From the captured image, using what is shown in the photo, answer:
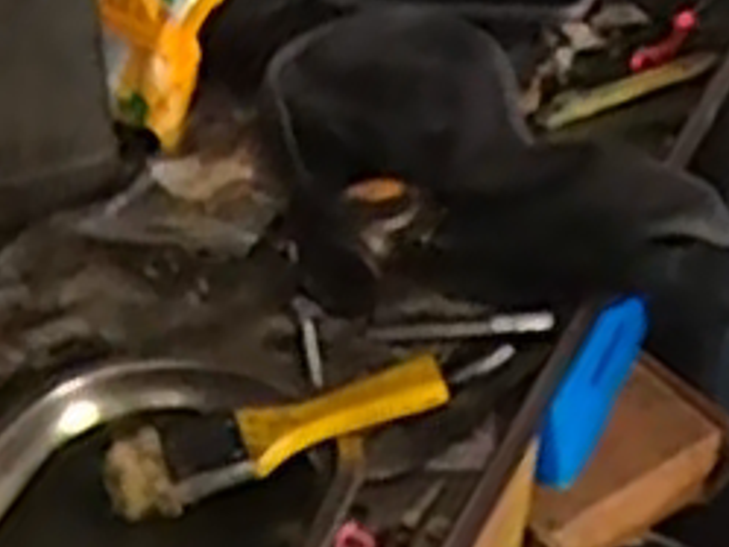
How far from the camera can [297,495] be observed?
2.333 ft

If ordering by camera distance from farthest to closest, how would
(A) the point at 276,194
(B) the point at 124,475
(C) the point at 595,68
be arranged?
(C) the point at 595,68
(A) the point at 276,194
(B) the point at 124,475

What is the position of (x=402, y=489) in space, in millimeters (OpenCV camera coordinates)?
(16, 89, 710)

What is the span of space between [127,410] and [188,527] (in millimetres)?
65

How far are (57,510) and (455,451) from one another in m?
0.168

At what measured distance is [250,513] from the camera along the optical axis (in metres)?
0.703

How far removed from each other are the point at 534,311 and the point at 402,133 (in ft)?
0.446

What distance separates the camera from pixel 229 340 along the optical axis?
0.804m

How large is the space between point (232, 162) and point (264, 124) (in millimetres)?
28

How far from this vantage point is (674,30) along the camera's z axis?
104.1cm

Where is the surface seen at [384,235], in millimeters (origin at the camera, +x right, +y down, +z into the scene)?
(9, -18, 817)

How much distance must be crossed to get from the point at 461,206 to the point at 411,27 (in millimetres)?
133

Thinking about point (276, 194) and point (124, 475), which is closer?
point (124, 475)

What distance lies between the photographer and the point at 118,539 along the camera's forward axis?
2.251 ft

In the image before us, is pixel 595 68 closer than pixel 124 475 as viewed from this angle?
No

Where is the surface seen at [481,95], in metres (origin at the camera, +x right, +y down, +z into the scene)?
(0.060, -0.091, 0.905)

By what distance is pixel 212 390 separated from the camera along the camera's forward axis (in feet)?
2.443

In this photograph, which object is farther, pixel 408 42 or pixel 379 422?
pixel 408 42

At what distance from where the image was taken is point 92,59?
2.820 ft

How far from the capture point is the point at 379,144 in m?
0.880

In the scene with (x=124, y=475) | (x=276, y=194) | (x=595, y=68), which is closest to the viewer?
(x=124, y=475)

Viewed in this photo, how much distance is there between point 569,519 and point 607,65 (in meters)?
0.362

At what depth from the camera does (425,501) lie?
70.7cm
